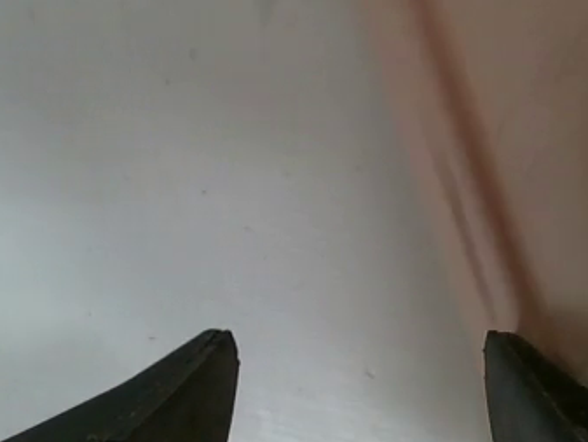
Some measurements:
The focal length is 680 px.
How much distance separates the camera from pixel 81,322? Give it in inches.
About 9.8 in.
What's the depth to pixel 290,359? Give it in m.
About 0.266 m.
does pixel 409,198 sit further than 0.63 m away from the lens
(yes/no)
No.
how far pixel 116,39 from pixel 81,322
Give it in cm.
About 9.8 cm.
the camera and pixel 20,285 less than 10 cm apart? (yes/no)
No.
